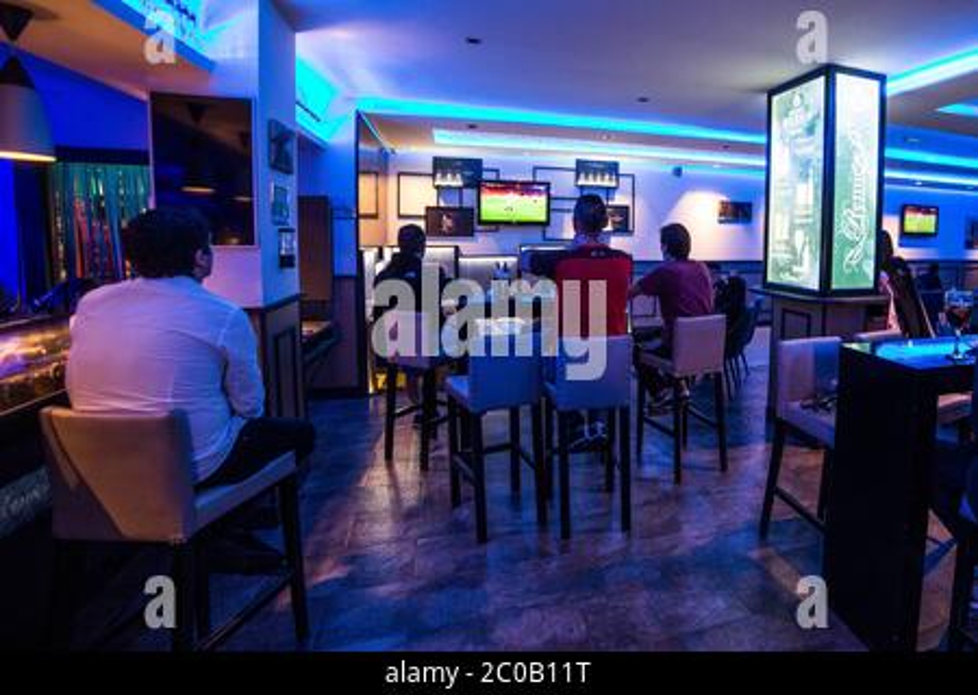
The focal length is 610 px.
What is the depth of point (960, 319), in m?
2.125
